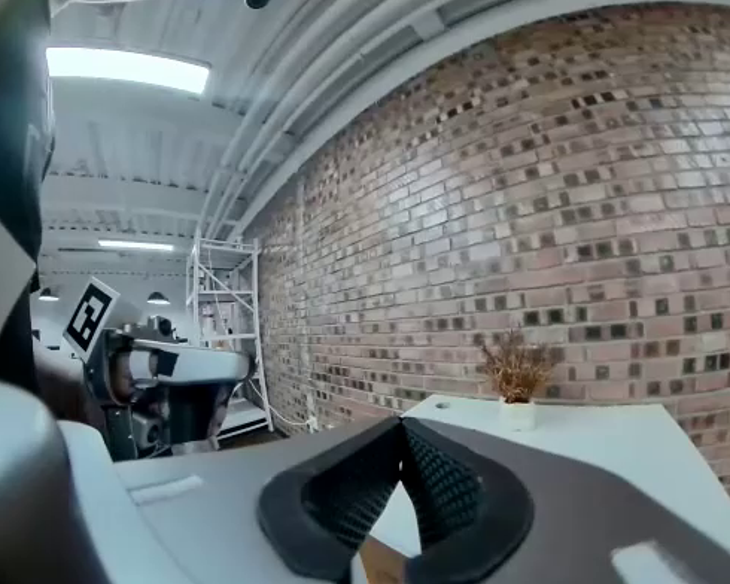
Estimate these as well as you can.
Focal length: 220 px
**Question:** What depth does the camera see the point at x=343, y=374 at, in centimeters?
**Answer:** Approx. 124.6 centimeters

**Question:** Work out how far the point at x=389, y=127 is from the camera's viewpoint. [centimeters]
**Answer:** Approx. 107.5 centimeters

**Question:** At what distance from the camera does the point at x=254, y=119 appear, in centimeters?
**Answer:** Approx. 177.4 centimeters

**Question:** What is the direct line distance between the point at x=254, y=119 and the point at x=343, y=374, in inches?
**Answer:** Approx. 91.4 inches

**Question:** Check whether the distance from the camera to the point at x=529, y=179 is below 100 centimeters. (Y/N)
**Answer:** Y

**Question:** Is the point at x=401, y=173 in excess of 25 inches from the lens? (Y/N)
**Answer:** Y

